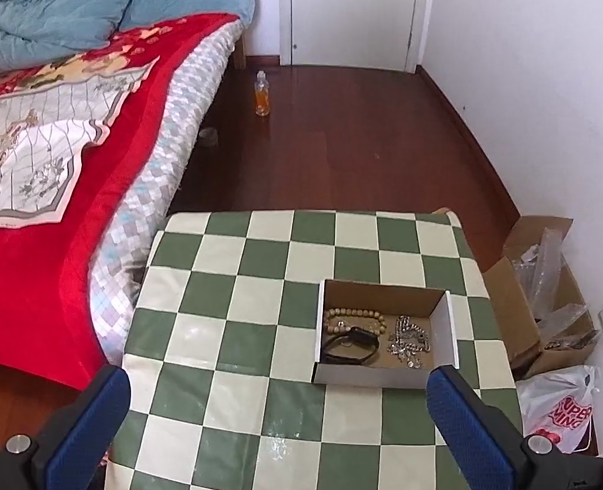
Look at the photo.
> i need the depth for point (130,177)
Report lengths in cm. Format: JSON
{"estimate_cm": 68.7}
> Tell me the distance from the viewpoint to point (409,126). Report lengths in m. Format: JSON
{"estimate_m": 1.793}
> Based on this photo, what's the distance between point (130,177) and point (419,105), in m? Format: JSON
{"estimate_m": 1.808}
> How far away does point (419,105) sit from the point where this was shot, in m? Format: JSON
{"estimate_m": 1.974}
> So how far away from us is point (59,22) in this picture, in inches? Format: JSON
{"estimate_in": 49.8}
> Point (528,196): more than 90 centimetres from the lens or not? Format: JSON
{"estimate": true}
